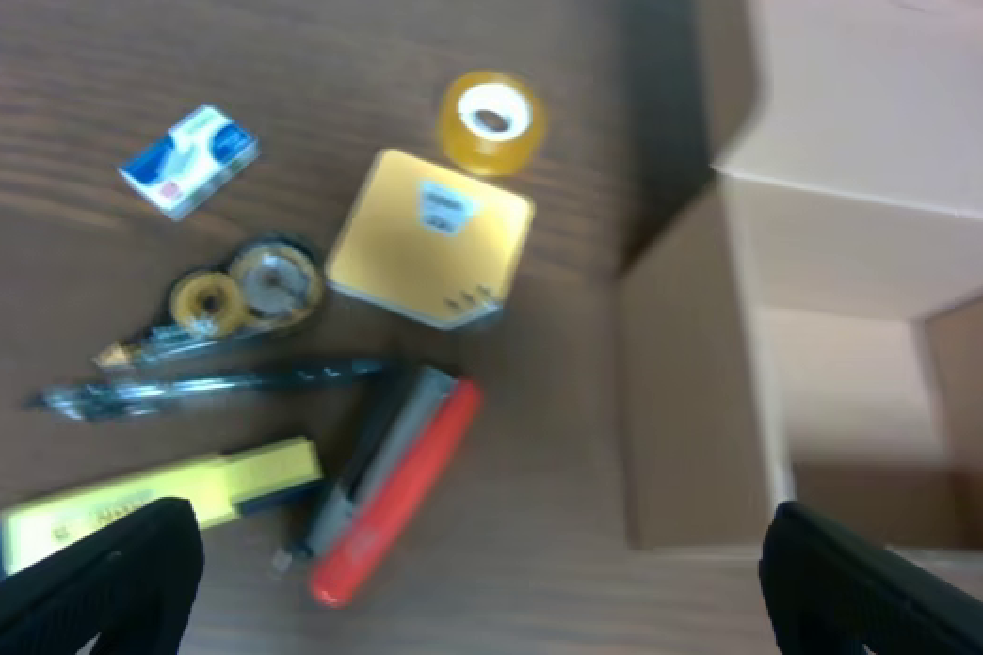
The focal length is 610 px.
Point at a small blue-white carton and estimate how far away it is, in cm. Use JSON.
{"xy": [206, 147], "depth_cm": 28.0}
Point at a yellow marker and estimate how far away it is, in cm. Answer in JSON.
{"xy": [219, 482], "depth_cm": 23.3}
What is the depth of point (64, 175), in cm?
27.7
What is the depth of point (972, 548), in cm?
30.6
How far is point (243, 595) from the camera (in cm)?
23.4
